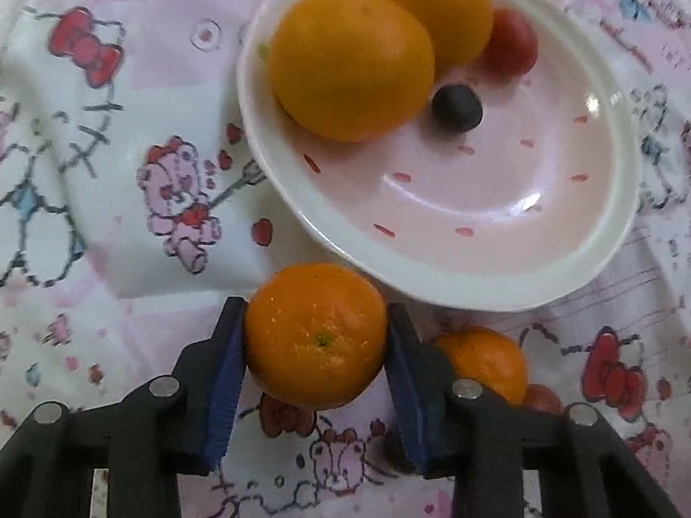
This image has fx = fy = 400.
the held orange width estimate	3.8 cm
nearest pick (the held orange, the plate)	The held orange
